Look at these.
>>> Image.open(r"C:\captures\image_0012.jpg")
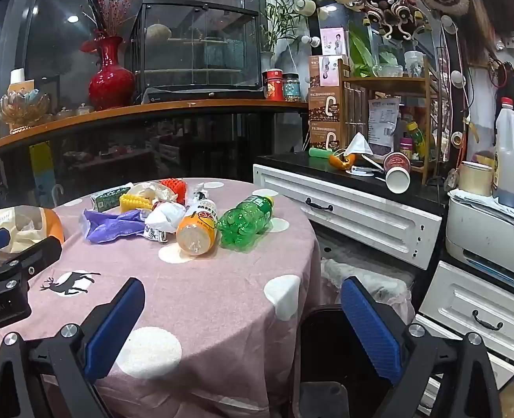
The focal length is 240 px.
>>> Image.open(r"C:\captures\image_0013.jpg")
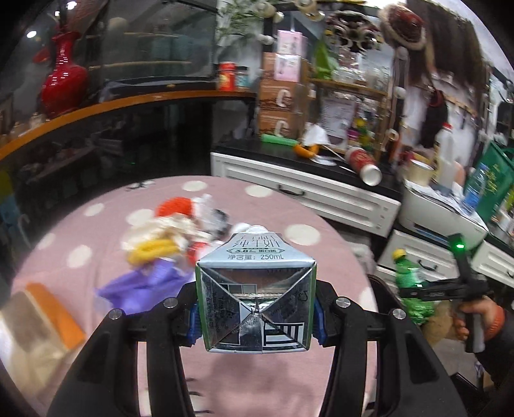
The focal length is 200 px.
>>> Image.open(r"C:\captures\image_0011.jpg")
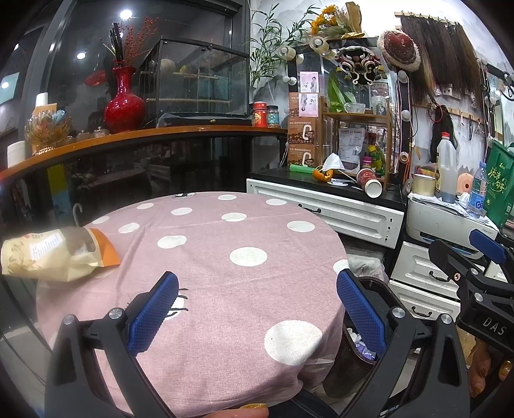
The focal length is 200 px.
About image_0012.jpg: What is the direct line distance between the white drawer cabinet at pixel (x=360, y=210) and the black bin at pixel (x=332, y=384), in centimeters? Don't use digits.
forty-nine centimetres
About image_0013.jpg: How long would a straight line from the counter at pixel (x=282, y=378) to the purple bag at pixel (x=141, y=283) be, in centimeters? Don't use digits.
twenty centimetres
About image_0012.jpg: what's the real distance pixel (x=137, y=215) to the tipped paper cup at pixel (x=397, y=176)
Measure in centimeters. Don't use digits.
fifty-eight centimetres
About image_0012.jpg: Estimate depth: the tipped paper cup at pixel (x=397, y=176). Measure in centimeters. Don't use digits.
fifty-one centimetres
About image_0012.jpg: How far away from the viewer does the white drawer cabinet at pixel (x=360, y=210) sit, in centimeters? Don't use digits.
sixty-five centimetres
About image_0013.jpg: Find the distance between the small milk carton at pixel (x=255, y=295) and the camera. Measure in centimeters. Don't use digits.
eight centimetres
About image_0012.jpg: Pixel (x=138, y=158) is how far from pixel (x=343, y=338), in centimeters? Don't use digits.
one hundred eighty-five centimetres
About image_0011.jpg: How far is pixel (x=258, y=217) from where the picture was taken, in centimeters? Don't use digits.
fifty-four centimetres
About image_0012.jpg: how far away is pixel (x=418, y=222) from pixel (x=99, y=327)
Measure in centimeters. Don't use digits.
sixty-three centimetres
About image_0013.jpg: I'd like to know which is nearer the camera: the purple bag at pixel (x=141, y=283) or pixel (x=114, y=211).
the purple bag at pixel (x=141, y=283)
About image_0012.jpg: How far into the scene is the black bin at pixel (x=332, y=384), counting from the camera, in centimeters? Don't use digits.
fifty centimetres
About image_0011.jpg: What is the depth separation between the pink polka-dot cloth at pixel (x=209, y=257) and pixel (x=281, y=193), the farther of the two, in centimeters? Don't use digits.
fifty-five centimetres
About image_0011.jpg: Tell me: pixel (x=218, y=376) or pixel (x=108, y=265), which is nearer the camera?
pixel (x=218, y=376)
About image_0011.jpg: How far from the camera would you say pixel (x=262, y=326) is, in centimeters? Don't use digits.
twenty-two centimetres
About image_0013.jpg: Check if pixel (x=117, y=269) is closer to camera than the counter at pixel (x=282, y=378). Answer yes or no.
no
